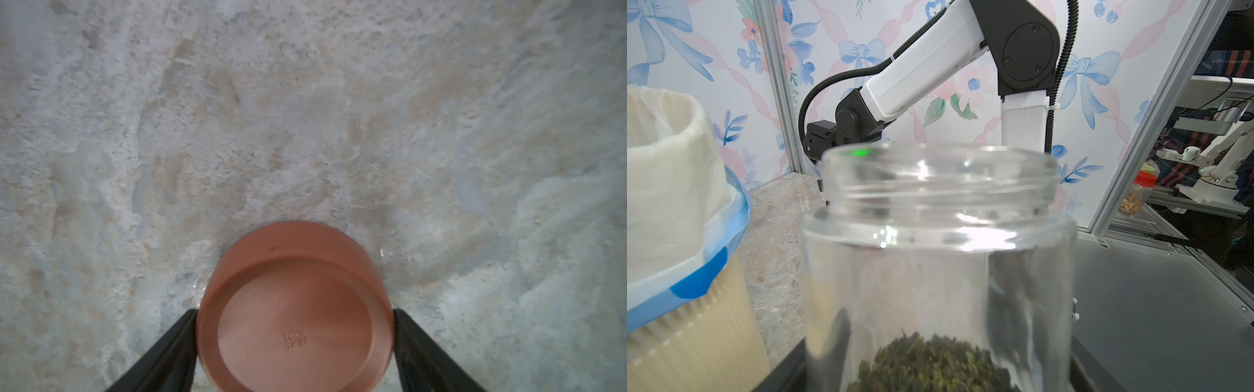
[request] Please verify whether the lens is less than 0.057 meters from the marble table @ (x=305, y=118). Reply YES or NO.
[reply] NO
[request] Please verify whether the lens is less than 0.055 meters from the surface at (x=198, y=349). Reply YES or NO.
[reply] NO
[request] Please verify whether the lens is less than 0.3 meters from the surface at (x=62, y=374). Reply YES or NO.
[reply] YES
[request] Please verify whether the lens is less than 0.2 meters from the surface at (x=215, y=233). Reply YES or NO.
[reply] YES
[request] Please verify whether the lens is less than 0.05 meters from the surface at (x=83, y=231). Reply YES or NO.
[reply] NO
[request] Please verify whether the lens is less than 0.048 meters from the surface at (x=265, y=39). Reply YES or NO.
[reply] NO
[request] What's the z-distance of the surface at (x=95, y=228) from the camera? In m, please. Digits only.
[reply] 0.103
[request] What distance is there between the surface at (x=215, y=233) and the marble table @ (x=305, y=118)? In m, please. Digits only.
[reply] 0.062
